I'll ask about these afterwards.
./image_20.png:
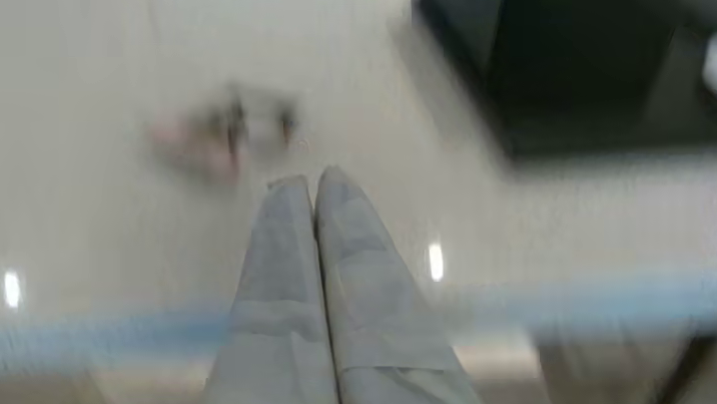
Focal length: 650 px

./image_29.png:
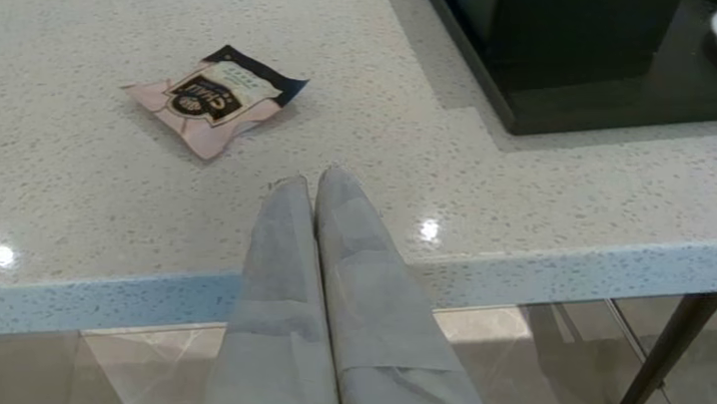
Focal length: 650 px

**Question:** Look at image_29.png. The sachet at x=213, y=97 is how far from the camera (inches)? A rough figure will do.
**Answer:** 15

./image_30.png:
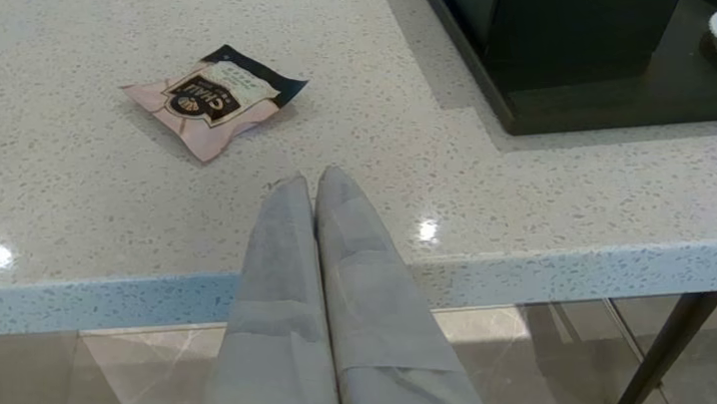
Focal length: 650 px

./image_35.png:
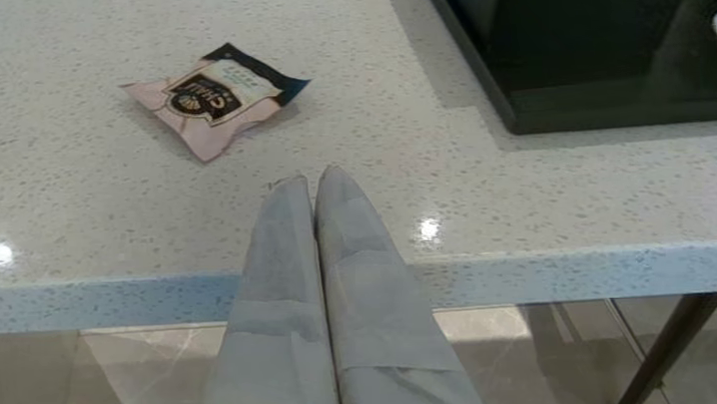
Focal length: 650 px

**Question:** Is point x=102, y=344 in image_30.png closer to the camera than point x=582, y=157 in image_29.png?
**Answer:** nope

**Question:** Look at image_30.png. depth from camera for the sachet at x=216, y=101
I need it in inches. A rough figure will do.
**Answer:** 15

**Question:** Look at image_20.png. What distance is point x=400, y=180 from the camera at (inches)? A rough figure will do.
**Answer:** 16

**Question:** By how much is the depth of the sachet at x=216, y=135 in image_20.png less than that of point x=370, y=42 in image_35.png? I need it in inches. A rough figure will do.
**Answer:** 3

